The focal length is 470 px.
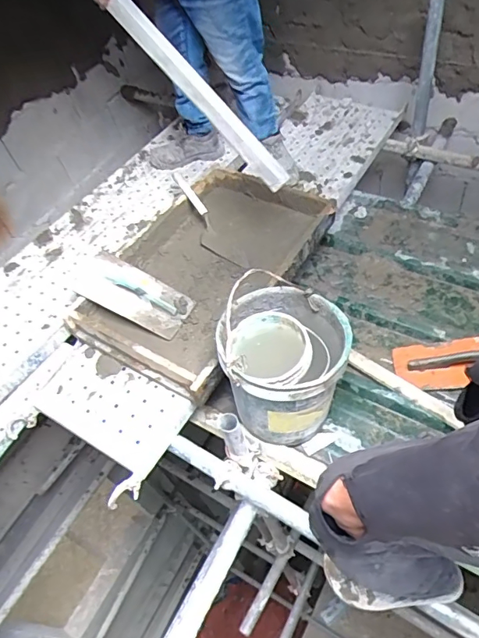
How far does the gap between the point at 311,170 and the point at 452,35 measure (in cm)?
72.7

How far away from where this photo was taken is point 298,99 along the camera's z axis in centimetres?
220.5

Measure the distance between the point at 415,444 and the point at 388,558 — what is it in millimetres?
222

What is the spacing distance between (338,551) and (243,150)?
106.7 cm

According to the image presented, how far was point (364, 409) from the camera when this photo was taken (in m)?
1.325

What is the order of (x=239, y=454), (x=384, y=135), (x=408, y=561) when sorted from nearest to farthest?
(x=408, y=561)
(x=239, y=454)
(x=384, y=135)

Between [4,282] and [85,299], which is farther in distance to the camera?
[4,282]

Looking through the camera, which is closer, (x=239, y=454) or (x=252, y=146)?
(x=239, y=454)

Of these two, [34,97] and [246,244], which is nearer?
[246,244]

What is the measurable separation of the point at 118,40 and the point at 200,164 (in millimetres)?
1027

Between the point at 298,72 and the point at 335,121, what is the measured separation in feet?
1.775

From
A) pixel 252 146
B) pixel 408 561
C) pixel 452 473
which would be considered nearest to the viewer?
pixel 452 473

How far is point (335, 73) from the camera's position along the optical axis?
7.257 feet

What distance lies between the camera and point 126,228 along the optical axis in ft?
5.769

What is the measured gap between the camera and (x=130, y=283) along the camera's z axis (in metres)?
1.426

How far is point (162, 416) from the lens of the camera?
1269 millimetres

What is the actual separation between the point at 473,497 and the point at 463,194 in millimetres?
2198

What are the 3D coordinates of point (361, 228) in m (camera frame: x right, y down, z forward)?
(0.454, -0.338, 1.759)

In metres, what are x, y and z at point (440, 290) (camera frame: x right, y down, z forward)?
(0.650, -0.092, 1.531)

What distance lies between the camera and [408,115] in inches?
82.64

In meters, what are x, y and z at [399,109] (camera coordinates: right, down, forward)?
(0.669, -0.878, 1.984)

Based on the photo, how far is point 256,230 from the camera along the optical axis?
5.271ft

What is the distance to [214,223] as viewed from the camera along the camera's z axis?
5.397 feet
